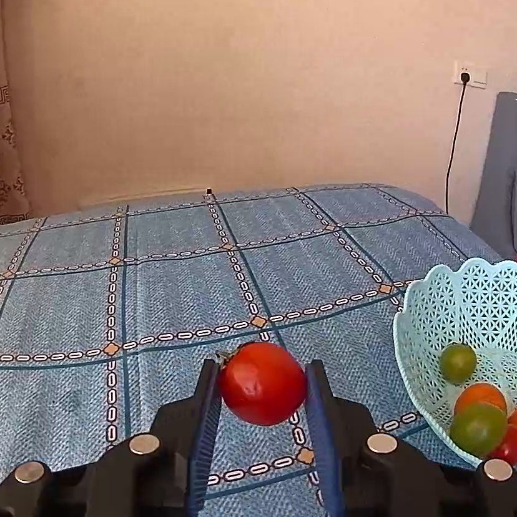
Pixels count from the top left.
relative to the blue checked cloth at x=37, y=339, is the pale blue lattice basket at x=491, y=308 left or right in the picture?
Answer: right
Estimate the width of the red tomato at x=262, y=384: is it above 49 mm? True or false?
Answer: false
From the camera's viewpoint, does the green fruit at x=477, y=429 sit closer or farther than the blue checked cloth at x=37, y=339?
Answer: closer
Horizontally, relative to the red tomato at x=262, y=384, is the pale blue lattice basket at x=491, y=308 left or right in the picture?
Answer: right
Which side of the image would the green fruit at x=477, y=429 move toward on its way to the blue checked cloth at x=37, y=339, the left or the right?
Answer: left
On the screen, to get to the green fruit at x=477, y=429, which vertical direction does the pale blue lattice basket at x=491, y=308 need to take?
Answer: down
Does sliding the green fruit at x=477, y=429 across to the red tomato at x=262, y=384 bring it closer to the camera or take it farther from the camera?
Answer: closer
